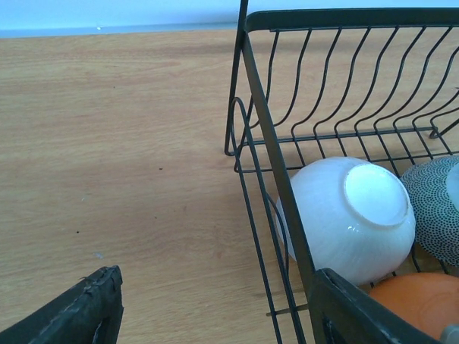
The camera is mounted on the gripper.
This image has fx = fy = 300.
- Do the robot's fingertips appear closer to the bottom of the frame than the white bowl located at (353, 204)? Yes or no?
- Yes.
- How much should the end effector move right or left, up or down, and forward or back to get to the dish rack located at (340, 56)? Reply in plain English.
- 18.1 cm to the right, 4.6 cm up and 40.7 cm forward in the hand's frame.
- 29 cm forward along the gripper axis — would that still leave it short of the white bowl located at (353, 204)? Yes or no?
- No.
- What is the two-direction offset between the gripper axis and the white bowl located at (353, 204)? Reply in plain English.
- The in-plane displacement from the gripper axis to the white bowl located at (353, 204) amounts to 10.4 cm to the right and 4.3 cm down.
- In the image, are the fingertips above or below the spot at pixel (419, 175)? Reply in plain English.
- The fingertips appear below the spot at pixel (419, 175) in the image.
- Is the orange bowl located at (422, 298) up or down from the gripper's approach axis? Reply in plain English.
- For pointing at the orange bowl located at (422, 298), the required vertical shift in the end effector's frame is down.
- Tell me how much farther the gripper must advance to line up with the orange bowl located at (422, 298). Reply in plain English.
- 8.4 cm from the fingertips.
